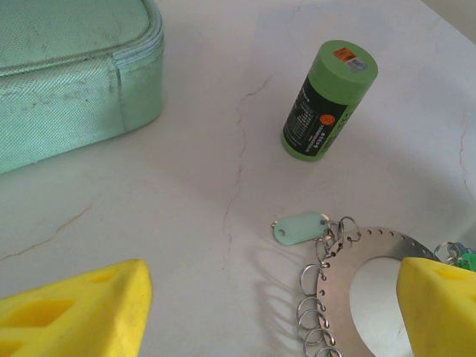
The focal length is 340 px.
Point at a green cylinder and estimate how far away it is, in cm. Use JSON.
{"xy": [342, 71], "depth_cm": 24.8}
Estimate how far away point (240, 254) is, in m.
0.26
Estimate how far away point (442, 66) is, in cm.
50.4
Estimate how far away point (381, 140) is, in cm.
37.5
